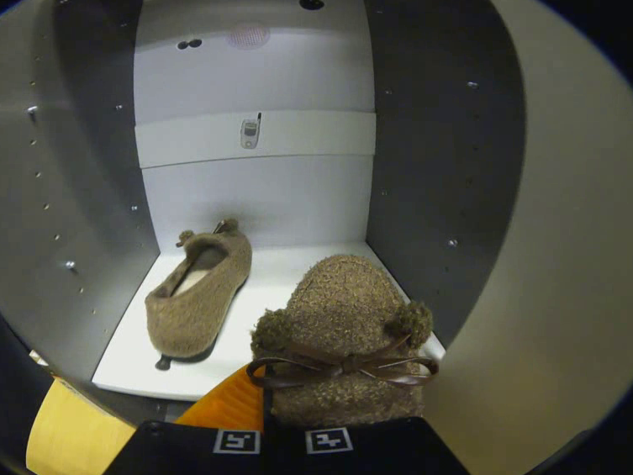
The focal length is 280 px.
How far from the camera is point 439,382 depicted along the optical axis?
217 mm

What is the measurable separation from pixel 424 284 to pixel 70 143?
1.284 ft

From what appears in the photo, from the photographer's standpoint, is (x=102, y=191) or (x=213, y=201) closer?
(x=102, y=191)

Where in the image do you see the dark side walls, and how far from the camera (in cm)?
(445,151), 21.7 cm

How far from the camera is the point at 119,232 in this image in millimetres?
277

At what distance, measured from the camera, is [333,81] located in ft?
1.07

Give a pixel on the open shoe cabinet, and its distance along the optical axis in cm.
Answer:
[252,185], 38.2 cm

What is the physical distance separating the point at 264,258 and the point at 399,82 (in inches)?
13.20

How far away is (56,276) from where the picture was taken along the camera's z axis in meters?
0.15

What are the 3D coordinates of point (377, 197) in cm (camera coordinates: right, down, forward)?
(9.0, -6.7, 39.7)

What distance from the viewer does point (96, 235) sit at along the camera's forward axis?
0.22 meters

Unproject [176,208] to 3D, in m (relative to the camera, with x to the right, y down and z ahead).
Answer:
(-0.208, -0.051, 0.375)

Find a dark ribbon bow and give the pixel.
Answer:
(340,368)

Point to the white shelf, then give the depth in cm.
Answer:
[134, 361], 20.4 cm

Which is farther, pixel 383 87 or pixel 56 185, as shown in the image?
pixel 383 87

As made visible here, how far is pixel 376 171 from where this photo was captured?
389 millimetres

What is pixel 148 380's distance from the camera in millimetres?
188

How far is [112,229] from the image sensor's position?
259 millimetres

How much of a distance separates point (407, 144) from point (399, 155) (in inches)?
0.94

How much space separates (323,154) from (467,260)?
26.1cm

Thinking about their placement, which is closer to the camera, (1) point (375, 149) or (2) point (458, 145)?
(2) point (458, 145)
